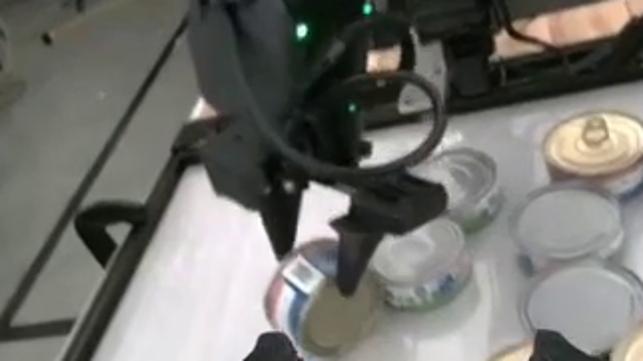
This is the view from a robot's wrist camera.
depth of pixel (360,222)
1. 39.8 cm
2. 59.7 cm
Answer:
1
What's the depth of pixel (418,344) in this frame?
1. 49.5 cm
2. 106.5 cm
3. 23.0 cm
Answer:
1
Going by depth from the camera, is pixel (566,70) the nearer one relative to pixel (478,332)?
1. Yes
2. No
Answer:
2
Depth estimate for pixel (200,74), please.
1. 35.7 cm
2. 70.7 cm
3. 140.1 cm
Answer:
1
